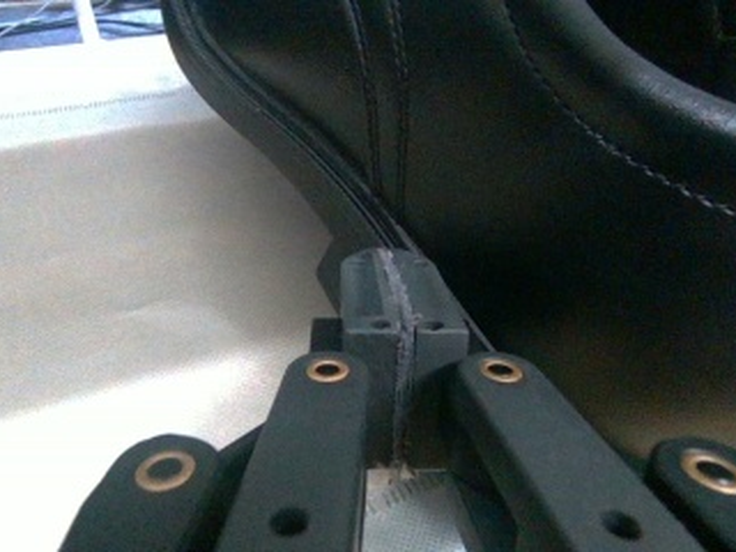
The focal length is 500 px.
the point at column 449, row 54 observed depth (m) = 0.104
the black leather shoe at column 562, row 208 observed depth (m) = 0.104
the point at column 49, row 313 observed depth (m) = 0.159
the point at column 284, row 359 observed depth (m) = 0.161
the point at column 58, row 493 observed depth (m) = 0.125
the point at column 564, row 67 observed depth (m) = 0.077
